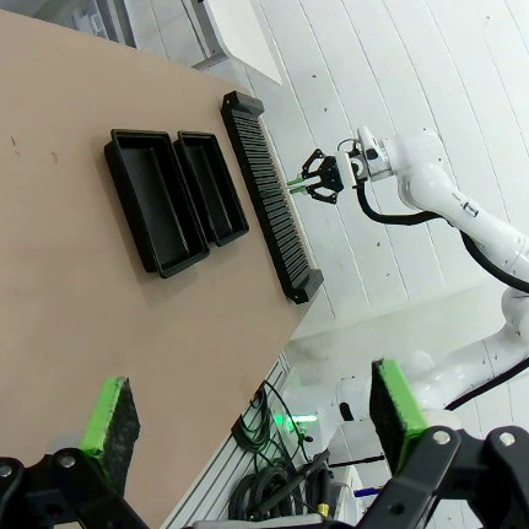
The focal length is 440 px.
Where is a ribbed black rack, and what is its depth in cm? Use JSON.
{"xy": [300, 280], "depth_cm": 97.1}
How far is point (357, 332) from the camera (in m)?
2.148
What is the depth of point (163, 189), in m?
0.614
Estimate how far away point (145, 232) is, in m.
0.515
